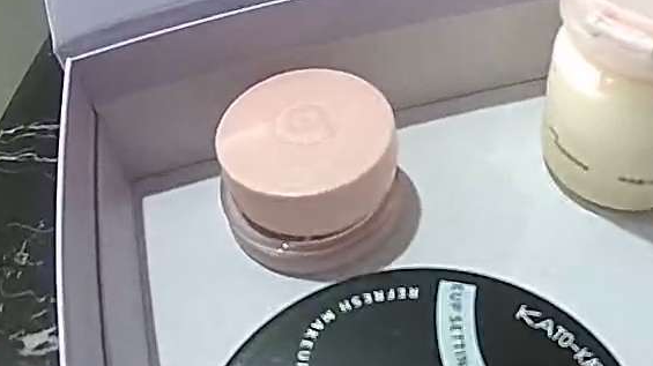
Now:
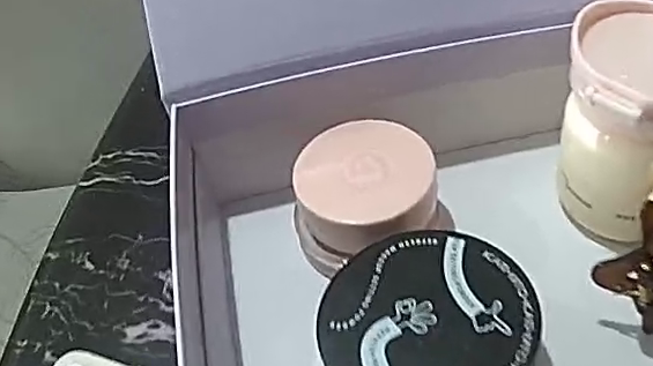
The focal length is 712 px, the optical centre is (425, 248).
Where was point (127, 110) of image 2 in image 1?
[33, 77]
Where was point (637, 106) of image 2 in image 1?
out of view
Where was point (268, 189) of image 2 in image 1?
[190, 161]
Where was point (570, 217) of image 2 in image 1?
[559, 183]
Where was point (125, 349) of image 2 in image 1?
[22, 363]
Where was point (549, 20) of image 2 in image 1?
out of view
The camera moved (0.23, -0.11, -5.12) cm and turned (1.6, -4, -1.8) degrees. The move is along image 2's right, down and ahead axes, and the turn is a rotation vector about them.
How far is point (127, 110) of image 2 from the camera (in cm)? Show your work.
Same point in image 1: (33, 77)
Lens distortion: too large to triangulate
Estimated depth ~ 33.1 cm
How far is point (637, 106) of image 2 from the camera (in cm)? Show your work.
Same point in image 1: out of view, so can't triangulate
Estimated depth ~ 21.2 cm
